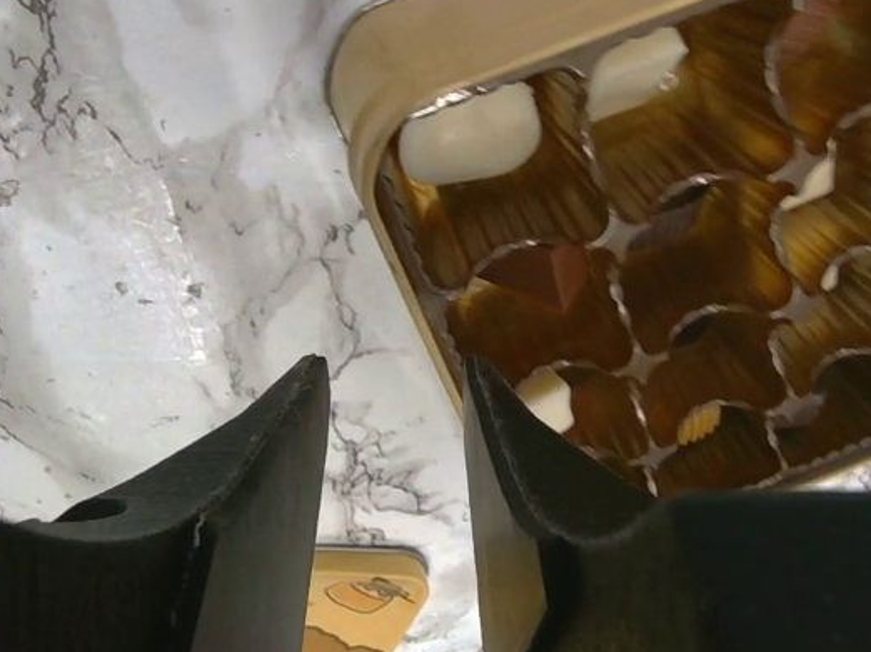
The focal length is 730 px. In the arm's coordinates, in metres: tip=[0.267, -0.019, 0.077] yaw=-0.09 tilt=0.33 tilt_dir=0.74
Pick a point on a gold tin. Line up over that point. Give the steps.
Gold tin: pixel (798, 357)
Going straight down, the gripper lands at: (345, 202)
Gap right in the image ≈ 0.130 m
Gap up in the image ≈ -0.046 m
Image right, in the arm's axes = (cos(yaw), sin(yaw)) = (cos(-0.09), sin(-0.09)) = (0.996, -0.090)
Image up, in the arm's axes = (-sin(yaw), cos(yaw)) = (0.090, 0.996)
Move = gap right × image right + gap up × image up = 0.130 × (0.996, -0.090) + (-0.046) × (0.090, 0.996) = (0.125, -0.058) m
Goal = tip + move = (0.267, -0.019) + (0.125, -0.058) = (0.392, -0.077) m
Length of the move = √(0.125² + (-0.058)²) = 0.138 m
Lined up already (within 0.02 m)? 0.138 ≥ 0.02, so no
